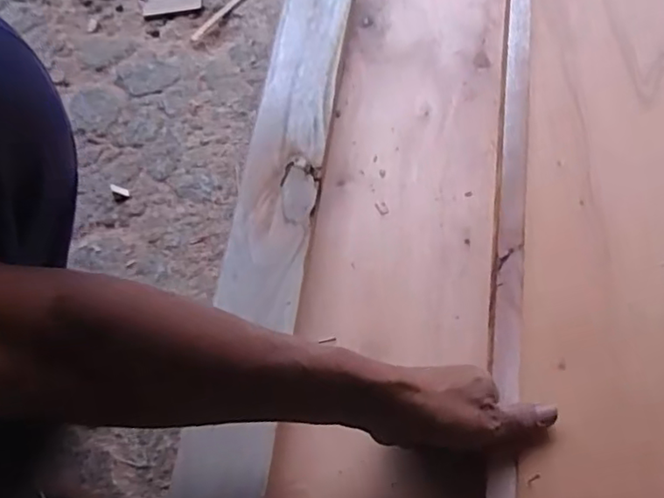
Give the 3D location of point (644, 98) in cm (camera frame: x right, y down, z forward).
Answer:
(29.8, -13.7, 60.4)

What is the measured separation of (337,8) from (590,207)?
33.9cm

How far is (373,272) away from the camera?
1.829ft

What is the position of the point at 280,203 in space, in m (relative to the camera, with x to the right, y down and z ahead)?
(-0.045, -0.037, 0.567)

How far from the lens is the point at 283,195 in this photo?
572 millimetres

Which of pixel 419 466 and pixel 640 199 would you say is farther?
pixel 640 199

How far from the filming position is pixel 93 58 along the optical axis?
0.820 metres

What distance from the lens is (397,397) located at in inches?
14.97

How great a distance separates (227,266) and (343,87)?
0.836 ft

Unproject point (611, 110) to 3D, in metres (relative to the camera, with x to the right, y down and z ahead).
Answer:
(0.264, -0.125, 0.598)

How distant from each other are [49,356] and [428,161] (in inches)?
16.66

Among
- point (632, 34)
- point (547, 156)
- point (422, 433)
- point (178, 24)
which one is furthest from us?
point (178, 24)

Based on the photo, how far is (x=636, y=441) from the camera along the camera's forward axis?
1.418ft

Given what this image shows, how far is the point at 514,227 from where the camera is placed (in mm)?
537

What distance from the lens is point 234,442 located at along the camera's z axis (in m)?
0.452

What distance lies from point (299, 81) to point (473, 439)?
39.5 cm

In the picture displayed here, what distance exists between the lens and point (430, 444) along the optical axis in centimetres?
40.6

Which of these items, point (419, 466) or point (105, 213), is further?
point (105, 213)

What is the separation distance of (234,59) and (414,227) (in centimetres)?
35.8

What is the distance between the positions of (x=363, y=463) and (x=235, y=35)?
58.1cm

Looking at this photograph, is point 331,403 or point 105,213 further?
point 105,213

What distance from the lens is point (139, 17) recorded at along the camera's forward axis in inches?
33.68

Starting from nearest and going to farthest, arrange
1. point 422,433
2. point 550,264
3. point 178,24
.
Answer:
point 422,433 < point 550,264 < point 178,24
